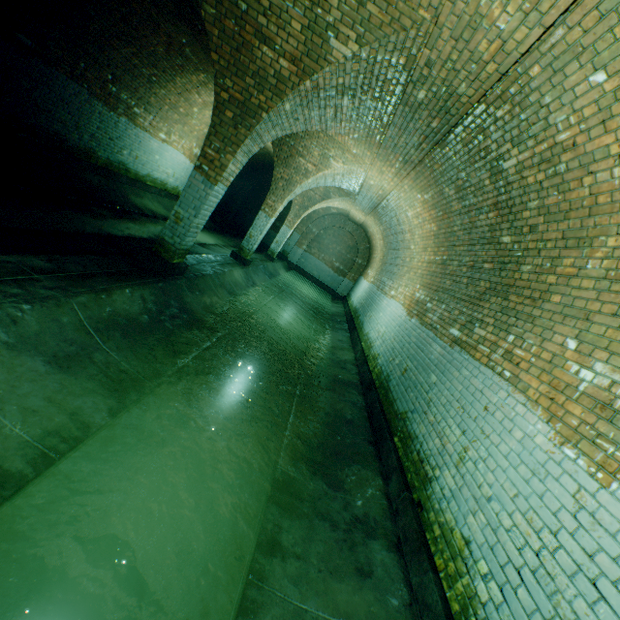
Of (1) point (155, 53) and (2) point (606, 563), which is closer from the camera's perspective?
(2) point (606, 563)

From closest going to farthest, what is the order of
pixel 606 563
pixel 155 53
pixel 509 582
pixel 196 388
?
pixel 606 563 < pixel 509 582 < pixel 196 388 < pixel 155 53

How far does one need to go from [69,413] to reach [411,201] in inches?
317

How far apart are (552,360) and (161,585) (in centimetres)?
361

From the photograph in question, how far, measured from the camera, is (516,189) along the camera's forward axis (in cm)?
385

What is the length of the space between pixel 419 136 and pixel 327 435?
489 cm

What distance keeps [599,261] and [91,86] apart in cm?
1070

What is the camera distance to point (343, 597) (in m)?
2.51

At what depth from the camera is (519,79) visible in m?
3.01

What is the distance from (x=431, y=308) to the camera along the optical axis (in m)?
6.17

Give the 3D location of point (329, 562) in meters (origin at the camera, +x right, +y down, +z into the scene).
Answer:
(0.18, 2.25, 2.76)

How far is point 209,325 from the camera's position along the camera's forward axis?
565 centimetres

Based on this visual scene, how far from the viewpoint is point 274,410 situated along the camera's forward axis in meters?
4.77

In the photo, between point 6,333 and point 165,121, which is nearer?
point 6,333

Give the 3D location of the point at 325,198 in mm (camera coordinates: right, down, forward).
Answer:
(719, -5031, 13938)

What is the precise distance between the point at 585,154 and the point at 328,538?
4.26 metres

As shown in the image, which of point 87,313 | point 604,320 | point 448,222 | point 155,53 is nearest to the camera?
point 604,320

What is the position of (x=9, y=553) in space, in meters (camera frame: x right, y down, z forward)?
(-1.74, 1.41, 1.79)

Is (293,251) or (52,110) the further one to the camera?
(293,251)

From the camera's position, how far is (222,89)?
4773mm

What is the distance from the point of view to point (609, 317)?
2.52 meters

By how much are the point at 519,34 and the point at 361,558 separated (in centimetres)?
472

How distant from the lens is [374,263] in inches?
645
